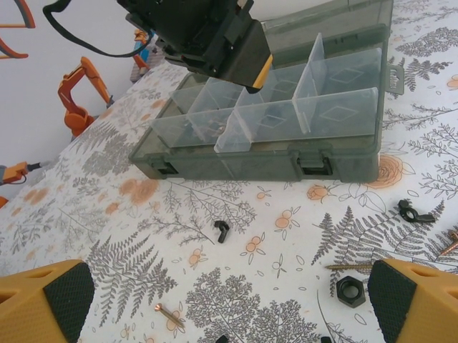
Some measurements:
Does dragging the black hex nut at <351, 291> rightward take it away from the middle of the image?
yes

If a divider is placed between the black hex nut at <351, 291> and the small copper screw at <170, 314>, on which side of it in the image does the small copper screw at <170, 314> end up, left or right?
left

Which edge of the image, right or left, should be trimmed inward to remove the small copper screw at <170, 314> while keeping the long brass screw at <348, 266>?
left

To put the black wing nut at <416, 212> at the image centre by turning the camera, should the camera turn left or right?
right

